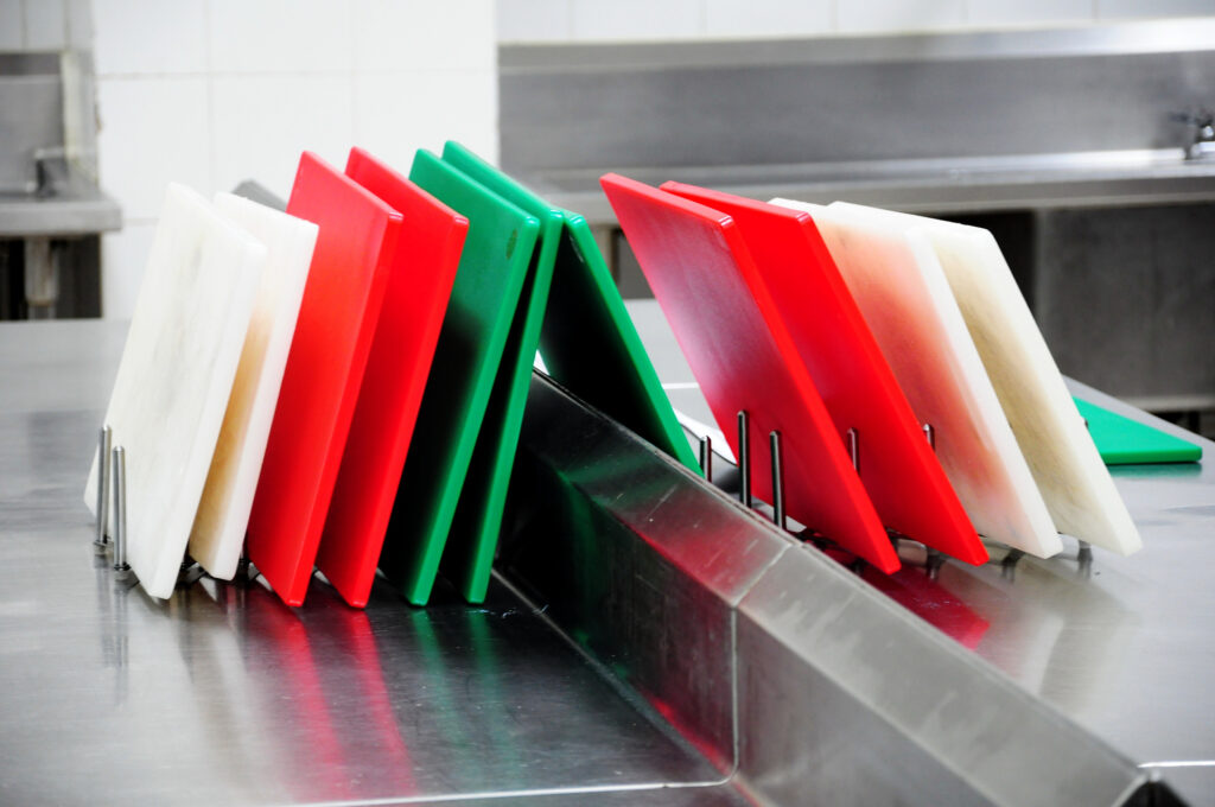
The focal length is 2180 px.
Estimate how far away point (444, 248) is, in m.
1.531
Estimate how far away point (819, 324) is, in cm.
155.2
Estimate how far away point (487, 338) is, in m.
1.563
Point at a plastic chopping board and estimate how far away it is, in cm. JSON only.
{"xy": [389, 374], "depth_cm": 160.6}
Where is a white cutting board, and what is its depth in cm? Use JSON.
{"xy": [179, 379], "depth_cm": 166.0}
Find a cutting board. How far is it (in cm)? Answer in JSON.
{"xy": [503, 398], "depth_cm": 160.5}
